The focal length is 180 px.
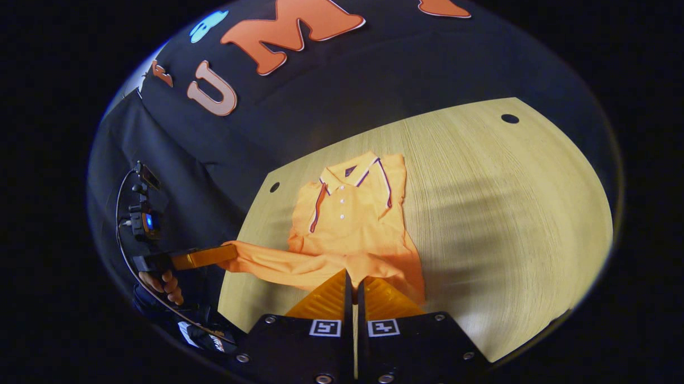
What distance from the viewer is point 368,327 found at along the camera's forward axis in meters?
0.061

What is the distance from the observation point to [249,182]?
747mm

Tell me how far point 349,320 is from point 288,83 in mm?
582

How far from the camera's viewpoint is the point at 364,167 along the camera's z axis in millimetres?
437

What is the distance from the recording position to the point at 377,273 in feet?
0.434

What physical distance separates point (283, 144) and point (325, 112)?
236 mm

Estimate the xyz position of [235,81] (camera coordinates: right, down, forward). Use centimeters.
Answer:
(-35.8, -41.6, 40.7)

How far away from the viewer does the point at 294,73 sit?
38.8 cm

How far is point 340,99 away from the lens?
1.500 ft

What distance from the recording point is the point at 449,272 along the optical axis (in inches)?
7.57

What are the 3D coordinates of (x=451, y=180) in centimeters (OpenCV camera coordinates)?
(20.2, -2.5, 28.9)

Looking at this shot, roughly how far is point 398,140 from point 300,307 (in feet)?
1.549

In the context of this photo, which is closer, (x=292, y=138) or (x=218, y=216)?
(x=292, y=138)

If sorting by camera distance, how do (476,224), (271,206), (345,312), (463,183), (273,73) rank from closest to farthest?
(345,312) < (476,224) < (463,183) < (273,73) < (271,206)

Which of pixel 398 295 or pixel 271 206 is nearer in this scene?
pixel 398 295

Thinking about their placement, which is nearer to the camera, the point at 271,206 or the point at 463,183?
the point at 463,183

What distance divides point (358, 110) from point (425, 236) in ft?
1.430

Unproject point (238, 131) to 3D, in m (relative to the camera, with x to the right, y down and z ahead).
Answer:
(-0.394, -0.259, 0.565)

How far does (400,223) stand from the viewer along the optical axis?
10.95 inches

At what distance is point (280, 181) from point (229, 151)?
10.76 inches

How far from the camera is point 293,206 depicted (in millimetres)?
484

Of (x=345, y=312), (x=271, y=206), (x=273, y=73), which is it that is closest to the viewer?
(x=345, y=312)

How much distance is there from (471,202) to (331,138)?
49.8 cm
